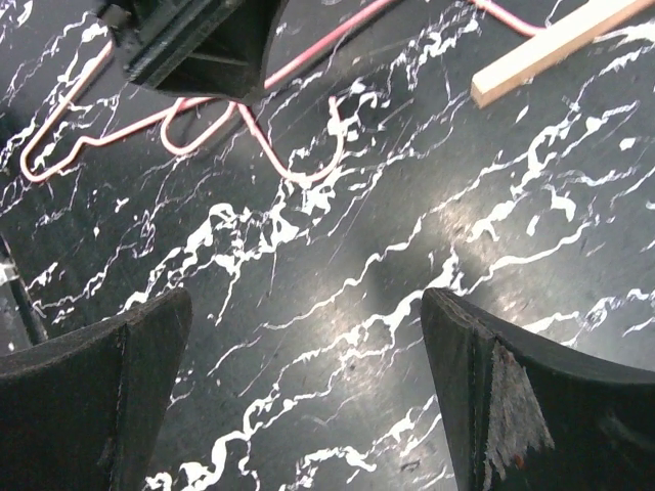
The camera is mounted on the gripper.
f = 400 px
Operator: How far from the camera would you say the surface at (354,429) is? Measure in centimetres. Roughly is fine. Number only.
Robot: 27
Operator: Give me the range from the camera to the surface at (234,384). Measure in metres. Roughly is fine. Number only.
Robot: 0.30
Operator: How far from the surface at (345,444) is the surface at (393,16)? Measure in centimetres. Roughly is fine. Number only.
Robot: 29
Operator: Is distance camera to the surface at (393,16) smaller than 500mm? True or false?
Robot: True.
